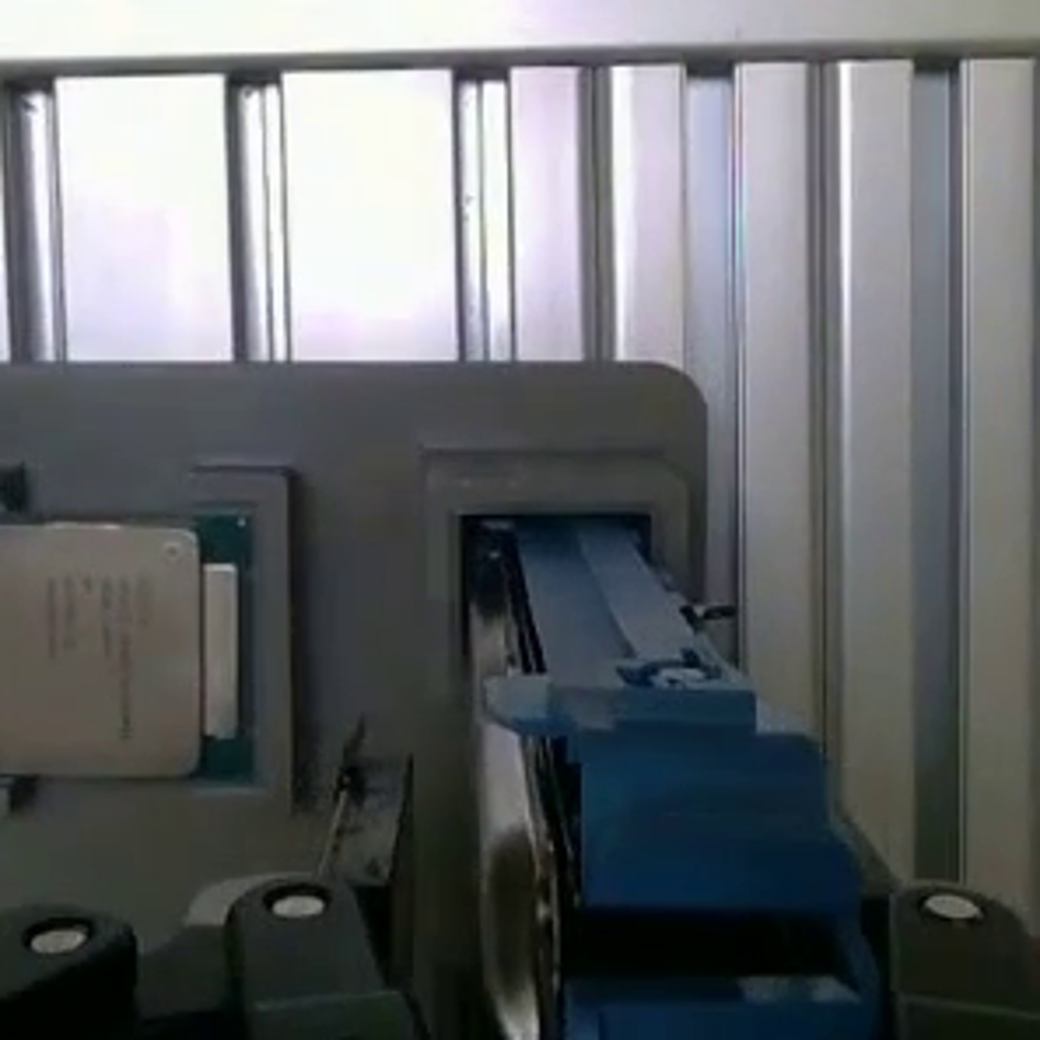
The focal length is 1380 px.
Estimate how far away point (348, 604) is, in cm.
23.5
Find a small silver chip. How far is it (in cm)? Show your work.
Location: (85, 604)
Edge pixels: (89, 523), (89, 775)
Size in pixels = 775 - 523 = 252 px
Physical size ≈ 4.2 cm
Distance from the camera = focal length * physical size / size in pixels = 1380 * 4.2 / 252 = 23.0 cm
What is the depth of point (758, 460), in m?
0.244
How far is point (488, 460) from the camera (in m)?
0.227
